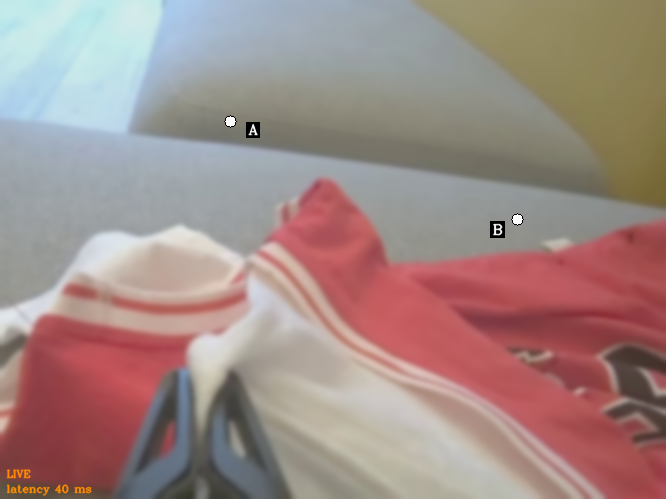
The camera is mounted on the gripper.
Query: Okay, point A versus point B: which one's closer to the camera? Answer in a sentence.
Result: Between point A and point B, the one more in the foreground is point B.
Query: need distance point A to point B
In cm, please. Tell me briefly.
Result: Straight-line distance, point A to point B: 33.1 cm.
